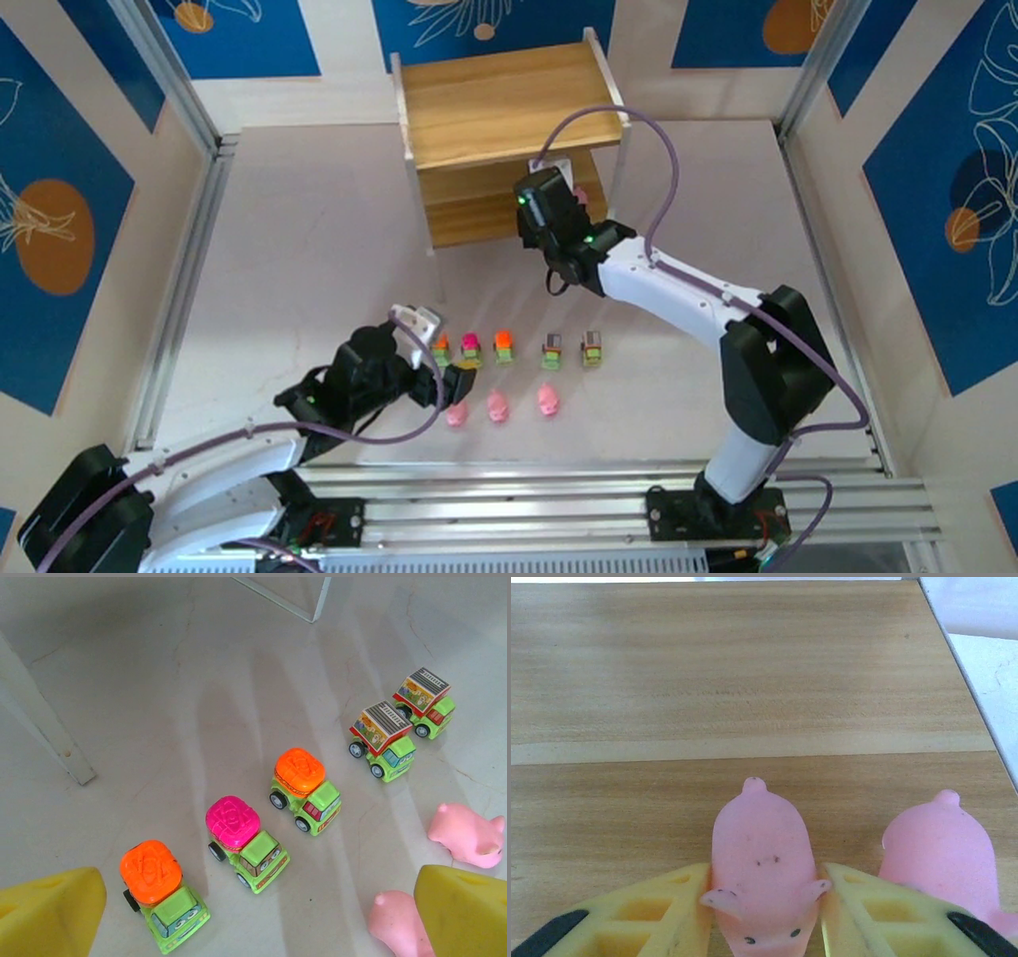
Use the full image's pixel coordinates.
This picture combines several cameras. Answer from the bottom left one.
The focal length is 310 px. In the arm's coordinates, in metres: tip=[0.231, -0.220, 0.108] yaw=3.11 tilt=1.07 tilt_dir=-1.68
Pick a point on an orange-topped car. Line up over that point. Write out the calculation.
Orange-topped car: at (162, 894)
Spot straight below the gripper: (237, 929)
Error right in the picture ≈ -0.038 m
Error up in the picture ≈ 0.011 m
Picture right, in the arm's axes = (cos(yaw), sin(yaw)) = (cos(3.11), sin(3.11)) = (-1.000, 0.032)
Picture up, in the arm's axes = (-sin(yaw), cos(yaw)) = (-0.032, -1.000)
Move = error right * picture right + error up * picture up = -0.038 * (-1.000, 0.032) + 0.011 * (-0.032, -1.000) = (0.038, -0.012) m
Target = tip + move = (0.231, -0.220) + (0.038, -0.012) = (0.269, -0.232) m
Length of the move = sqrt(0.038^2 + (-0.012)^2) = 0.040 m
Already lined up (within 0.02 m)? 0.040 >= 0.02, so no
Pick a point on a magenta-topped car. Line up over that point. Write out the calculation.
Magenta-topped car: at (241, 843)
Spot straight below the gripper: (237, 929)
Error right in the picture ≈ -0.001 m
Error up in the picture ≈ 0.038 m
Picture right, in the arm's axes = (cos(yaw), sin(yaw)) = (cos(3.11), sin(3.11)) = (-1.000, 0.032)
Picture up, in the arm's axes = (-sin(yaw), cos(yaw)) = (-0.032, -1.000)
Move = error right * picture right + error up * picture up = -0.001 * (-1.000, 0.032) + 0.038 * (-0.032, -1.000) = (0.000, -0.038) m
Target = tip + move = (0.231, -0.220) + (0.000, -0.038) = (0.231, -0.258) m
Length of the move = sqrt(0.000^2 + (-0.038)^2) = 0.038 m
Already lined up (within 0.02 m)? 0.038 >= 0.02, so no
